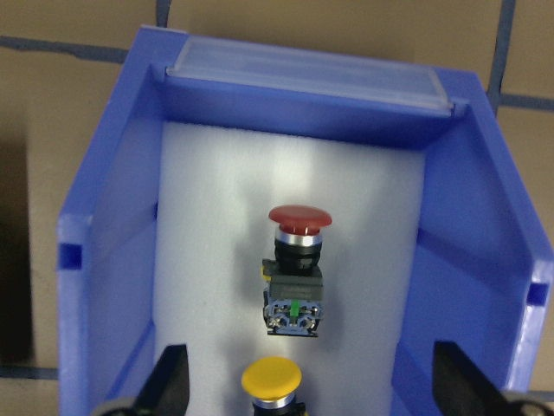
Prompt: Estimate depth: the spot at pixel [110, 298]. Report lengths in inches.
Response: It's 7.3 inches away.

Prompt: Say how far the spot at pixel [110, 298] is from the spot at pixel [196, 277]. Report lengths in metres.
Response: Best guess: 0.088 metres.

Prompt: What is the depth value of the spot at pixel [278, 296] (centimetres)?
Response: About 24.1 centimetres from the camera.

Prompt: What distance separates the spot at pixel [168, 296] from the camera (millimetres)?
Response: Somewhere near 270 millimetres.

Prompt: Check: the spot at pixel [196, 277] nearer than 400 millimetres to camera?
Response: Yes.

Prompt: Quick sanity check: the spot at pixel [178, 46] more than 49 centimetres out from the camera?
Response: No.

